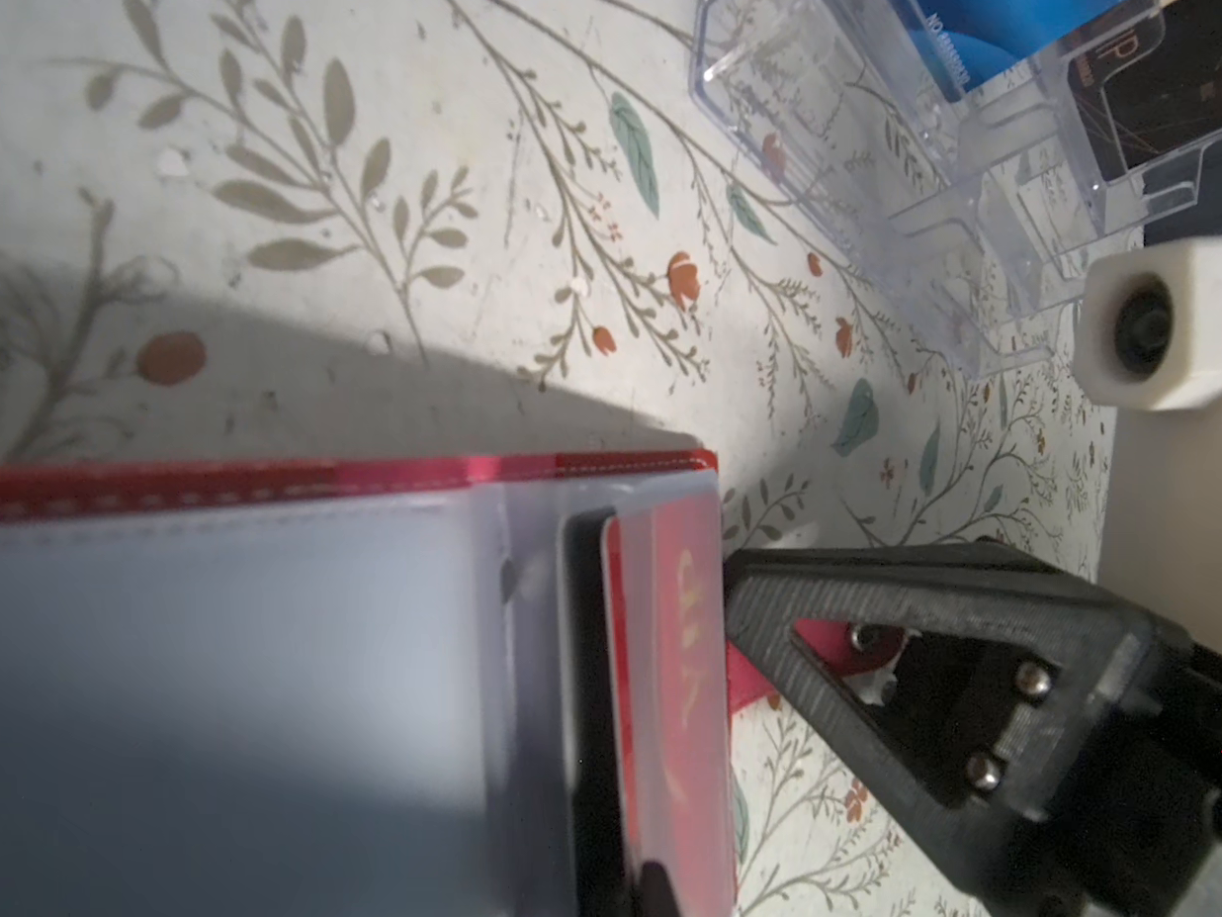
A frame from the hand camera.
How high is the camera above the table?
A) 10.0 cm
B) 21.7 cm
A)
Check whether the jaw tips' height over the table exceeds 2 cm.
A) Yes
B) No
A)
